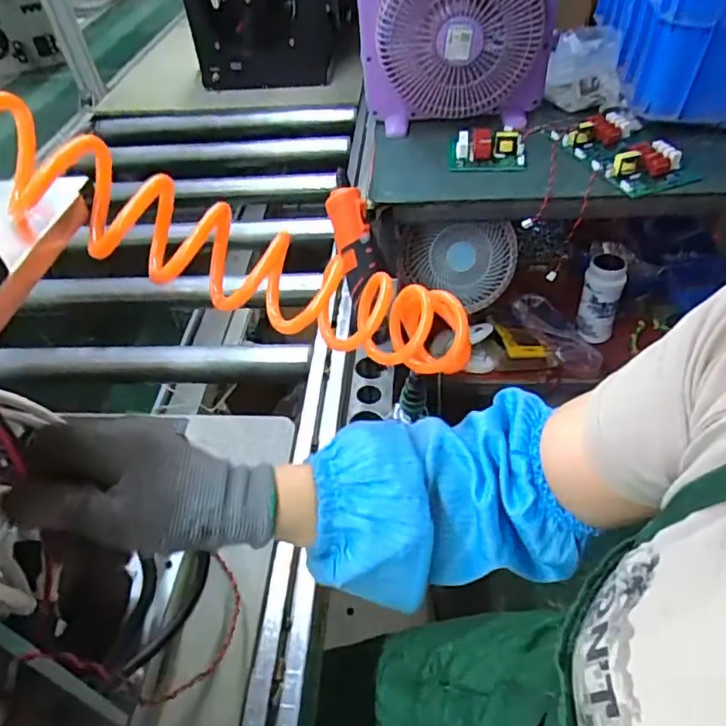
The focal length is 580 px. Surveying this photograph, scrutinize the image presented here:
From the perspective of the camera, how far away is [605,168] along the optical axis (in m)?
0.842

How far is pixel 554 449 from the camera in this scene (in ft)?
1.083

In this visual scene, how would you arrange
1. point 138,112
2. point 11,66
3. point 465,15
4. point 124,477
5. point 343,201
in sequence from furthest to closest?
point 11,66
point 138,112
point 465,15
point 343,201
point 124,477

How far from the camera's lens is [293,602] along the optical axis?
494 millimetres

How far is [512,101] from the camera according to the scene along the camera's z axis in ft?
3.163

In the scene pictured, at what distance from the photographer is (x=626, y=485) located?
30.0 centimetres

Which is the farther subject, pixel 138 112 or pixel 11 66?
pixel 11 66

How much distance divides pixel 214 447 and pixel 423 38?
0.666 metres

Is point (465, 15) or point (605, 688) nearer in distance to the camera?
point (605, 688)

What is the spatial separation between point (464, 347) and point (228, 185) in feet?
2.383

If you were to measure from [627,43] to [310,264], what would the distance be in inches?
26.19

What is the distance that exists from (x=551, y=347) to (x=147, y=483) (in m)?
0.917

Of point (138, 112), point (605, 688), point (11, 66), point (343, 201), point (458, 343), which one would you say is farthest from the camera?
point (11, 66)

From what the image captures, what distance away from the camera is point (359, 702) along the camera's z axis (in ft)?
1.830

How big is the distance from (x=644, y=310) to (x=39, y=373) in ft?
3.666

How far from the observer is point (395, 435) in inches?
14.20

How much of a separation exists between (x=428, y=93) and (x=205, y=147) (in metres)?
0.428

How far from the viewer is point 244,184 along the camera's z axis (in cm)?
100.3

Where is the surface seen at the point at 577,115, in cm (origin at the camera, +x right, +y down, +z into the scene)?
(36.5, -42.2, 98.1)

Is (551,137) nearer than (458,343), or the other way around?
(458,343)

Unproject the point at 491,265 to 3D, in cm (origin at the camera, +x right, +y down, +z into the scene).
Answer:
(22.5, -17.1, 100.6)

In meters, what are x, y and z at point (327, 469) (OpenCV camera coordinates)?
(-0.021, 0.064, 0.346)

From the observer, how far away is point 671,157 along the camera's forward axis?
2.759ft
